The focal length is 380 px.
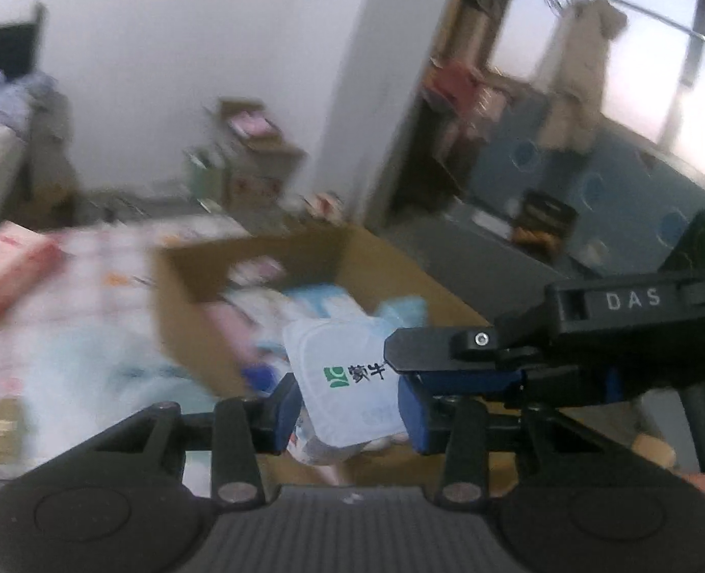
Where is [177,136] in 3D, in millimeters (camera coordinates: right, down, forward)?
(-882, -758, 1675)

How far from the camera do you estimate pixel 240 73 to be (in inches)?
65.39

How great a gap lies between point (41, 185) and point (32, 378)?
1.810 meters

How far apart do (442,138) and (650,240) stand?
1.315m

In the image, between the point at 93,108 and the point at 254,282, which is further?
the point at 93,108

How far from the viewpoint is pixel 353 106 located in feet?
4.967

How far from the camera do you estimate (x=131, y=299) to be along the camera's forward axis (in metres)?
0.432

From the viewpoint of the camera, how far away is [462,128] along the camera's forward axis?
7.942 feet

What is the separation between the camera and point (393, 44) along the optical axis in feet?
4.551

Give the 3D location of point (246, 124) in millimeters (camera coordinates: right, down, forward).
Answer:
(-499, -769, 1647)

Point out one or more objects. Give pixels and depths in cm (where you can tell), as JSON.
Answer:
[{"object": "open cardboard box", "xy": [184, 291]}, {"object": "soft white pouch", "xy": [347, 368]}, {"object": "pale plastic bag", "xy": [93, 368], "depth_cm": 21.7}]

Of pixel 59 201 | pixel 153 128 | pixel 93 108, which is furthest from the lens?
pixel 153 128

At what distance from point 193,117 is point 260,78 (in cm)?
40.3

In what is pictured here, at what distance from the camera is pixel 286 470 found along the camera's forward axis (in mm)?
203

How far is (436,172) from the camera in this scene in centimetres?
227.1

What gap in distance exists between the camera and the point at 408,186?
2030mm

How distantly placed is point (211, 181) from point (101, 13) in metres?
1.034

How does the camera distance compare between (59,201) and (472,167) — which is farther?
(472,167)
